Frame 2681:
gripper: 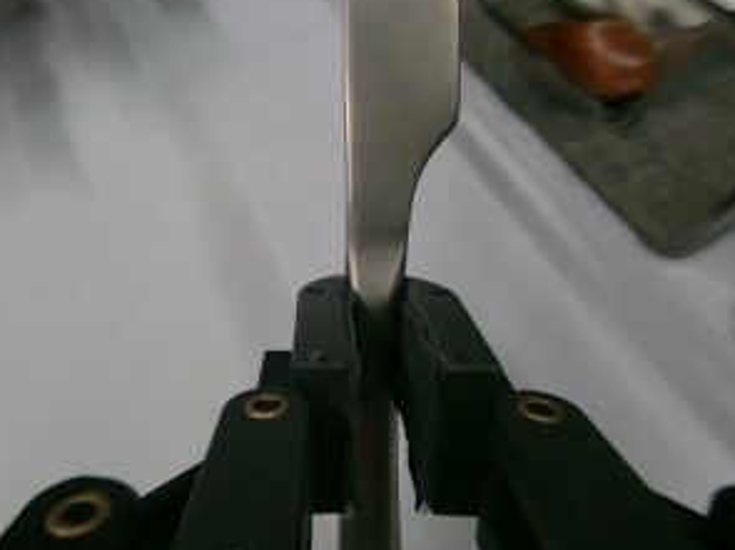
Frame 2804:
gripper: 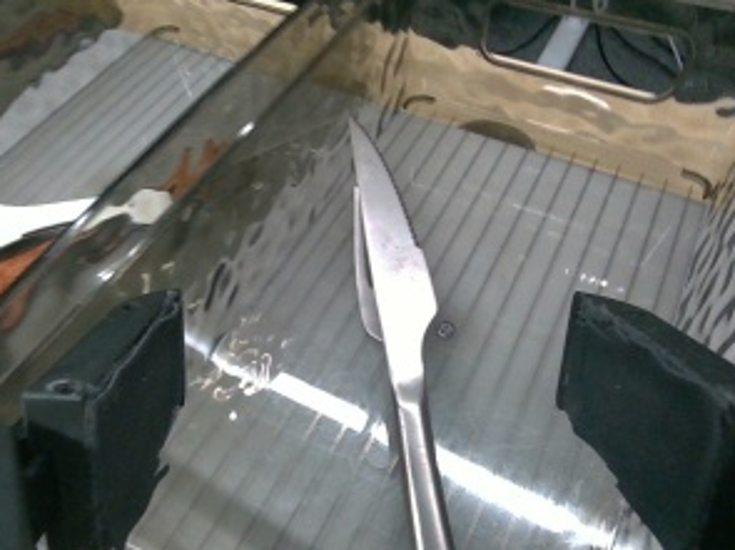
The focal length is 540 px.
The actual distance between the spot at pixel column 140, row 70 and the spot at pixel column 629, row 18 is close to 252mm.
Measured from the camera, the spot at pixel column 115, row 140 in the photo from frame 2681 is 229mm away.
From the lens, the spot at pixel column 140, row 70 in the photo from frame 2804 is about 310mm away.
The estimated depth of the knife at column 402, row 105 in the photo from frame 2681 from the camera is 90mm.
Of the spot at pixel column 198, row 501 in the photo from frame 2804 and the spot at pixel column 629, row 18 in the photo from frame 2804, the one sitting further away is the spot at pixel column 629, row 18 in the photo from frame 2804.
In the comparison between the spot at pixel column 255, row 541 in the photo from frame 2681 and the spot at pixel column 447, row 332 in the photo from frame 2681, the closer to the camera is the spot at pixel column 255, row 541 in the photo from frame 2681.
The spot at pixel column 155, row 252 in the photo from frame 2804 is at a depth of 164mm.
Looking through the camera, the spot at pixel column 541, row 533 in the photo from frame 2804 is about 173mm away.
